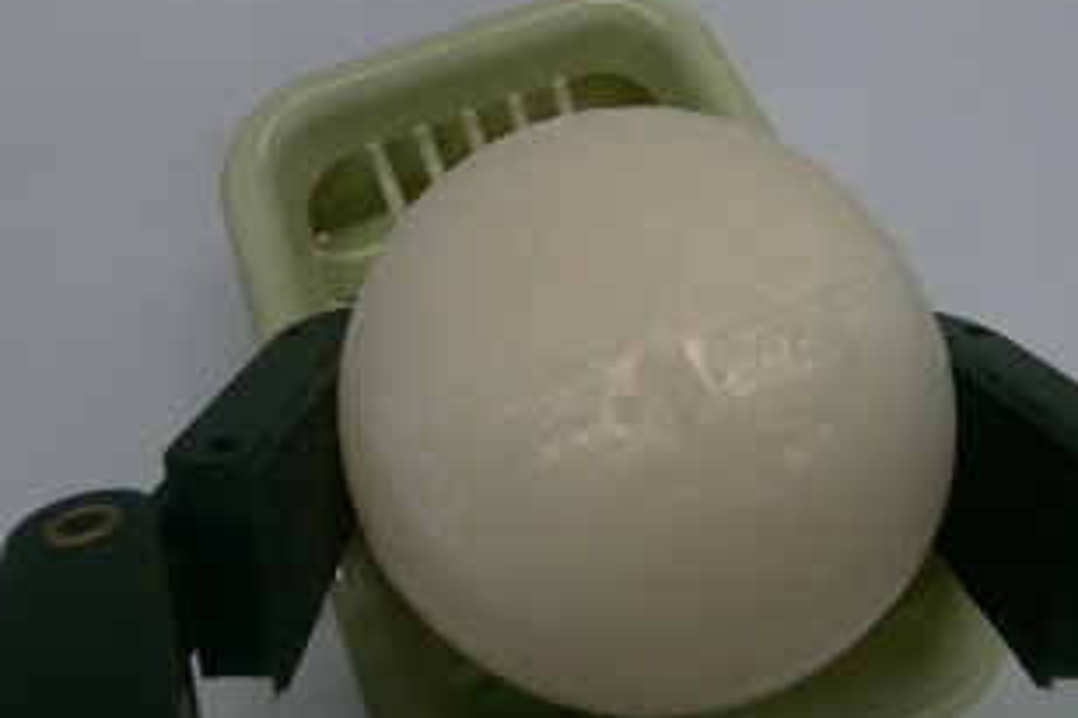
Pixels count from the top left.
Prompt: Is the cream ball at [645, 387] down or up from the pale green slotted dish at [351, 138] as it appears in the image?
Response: down

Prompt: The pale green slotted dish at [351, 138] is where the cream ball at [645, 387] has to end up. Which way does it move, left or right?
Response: left

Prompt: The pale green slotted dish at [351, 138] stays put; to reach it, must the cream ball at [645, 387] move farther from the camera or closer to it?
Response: farther

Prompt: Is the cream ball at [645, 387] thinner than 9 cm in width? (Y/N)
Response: Y.

